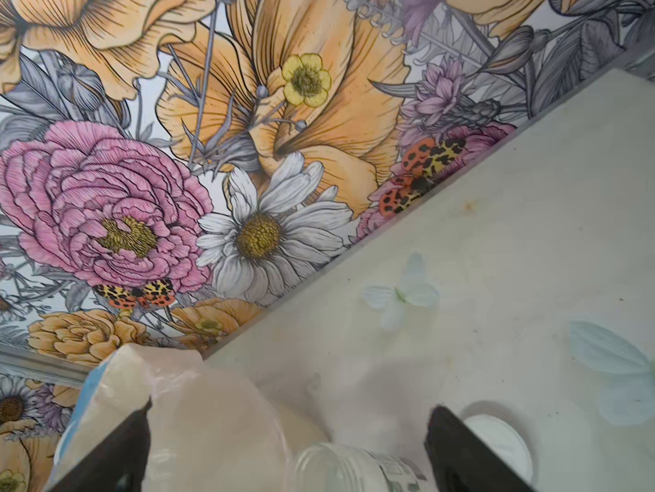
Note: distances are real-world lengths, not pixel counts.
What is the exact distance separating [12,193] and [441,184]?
2.157 ft

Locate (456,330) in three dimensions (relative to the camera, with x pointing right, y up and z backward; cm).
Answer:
(15.1, -9.6, -39.1)

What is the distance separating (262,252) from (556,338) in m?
0.43

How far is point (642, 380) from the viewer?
28.8cm

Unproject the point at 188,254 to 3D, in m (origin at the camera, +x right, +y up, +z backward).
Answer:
(-0.264, -0.015, -0.544)

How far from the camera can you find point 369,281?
50.6 cm

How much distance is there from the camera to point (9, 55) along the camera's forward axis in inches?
11.67

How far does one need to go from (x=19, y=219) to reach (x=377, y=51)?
57.8 centimetres

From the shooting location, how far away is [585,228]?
0.36 meters

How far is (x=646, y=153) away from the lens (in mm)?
361

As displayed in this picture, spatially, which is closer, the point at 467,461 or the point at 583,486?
the point at 467,461

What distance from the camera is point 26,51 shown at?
0.978 ft

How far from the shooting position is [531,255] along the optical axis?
1.251 ft

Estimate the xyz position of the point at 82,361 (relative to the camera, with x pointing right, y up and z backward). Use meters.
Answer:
(-0.638, -0.281, -0.707)

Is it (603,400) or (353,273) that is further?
(353,273)

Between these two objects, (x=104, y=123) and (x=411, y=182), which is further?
(x=411, y=182)

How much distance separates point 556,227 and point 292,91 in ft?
1.12

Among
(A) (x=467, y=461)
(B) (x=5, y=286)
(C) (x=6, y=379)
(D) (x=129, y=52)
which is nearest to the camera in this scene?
(A) (x=467, y=461)

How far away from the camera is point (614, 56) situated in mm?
450

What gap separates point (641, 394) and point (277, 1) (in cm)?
47.3

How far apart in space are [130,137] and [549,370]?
543mm

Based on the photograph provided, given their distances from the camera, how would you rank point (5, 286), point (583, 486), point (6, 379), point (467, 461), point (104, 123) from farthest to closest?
point (6, 379) → point (5, 286) → point (104, 123) → point (583, 486) → point (467, 461)

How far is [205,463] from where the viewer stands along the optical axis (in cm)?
22.8
